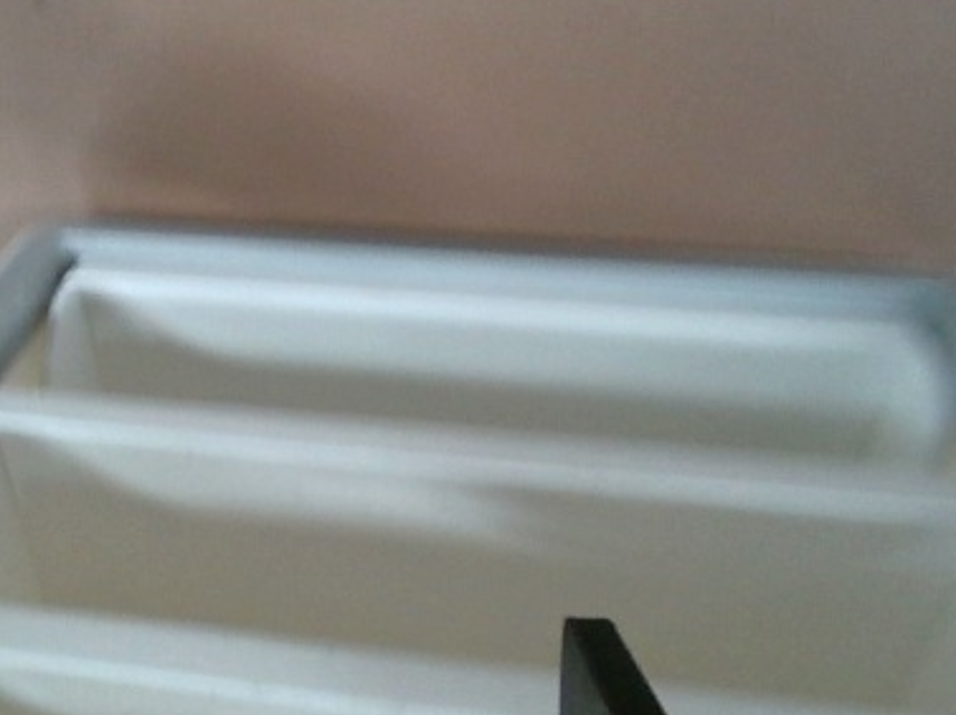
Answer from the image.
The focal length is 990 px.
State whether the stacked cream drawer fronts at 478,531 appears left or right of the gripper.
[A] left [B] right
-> B
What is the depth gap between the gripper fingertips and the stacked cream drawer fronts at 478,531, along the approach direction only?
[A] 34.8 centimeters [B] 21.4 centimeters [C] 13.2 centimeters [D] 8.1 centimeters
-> D
